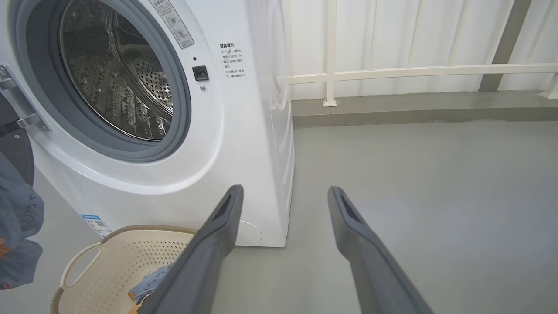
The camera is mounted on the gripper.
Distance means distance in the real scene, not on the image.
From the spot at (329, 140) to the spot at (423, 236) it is 56 cm.
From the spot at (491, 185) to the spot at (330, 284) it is 63 cm.
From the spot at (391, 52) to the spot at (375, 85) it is 19 cm.
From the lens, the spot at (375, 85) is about 117 cm away.
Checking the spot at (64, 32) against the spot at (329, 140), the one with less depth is the spot at (64, 32).
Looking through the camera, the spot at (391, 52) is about 101 cm away.
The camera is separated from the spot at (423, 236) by 55 cm.
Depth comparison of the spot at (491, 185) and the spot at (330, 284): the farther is the spot at (491, 185).
